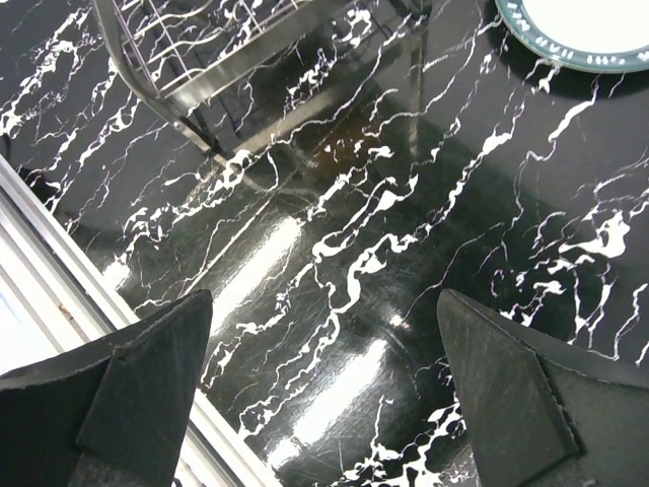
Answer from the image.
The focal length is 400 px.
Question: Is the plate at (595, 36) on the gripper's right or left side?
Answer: right

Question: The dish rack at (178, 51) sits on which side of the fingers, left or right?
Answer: left

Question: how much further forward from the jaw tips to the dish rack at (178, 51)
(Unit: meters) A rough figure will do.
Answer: 0.38 meters

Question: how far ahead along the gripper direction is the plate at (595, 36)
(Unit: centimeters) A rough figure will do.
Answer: 29 centimeters

